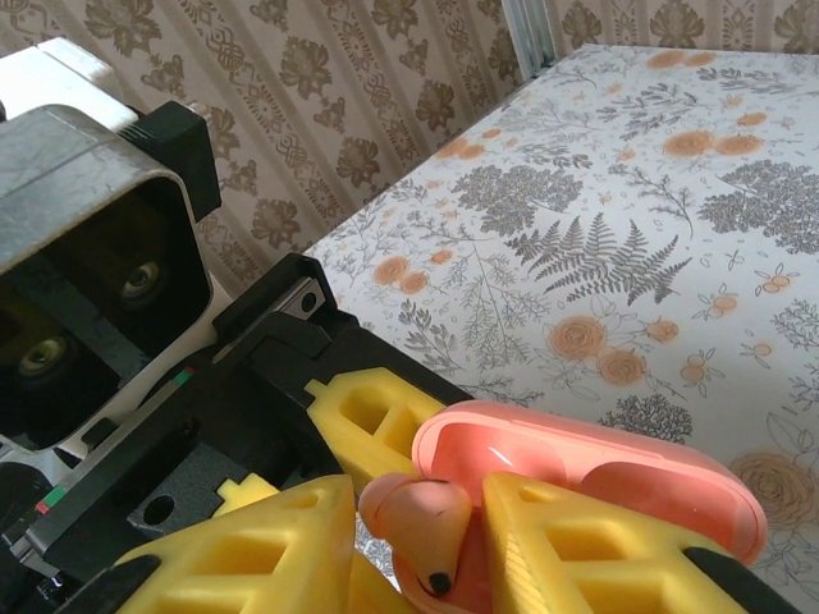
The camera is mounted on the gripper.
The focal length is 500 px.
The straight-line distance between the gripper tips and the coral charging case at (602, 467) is 0.033 m.
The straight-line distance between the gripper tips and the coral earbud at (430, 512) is 0.007 m.
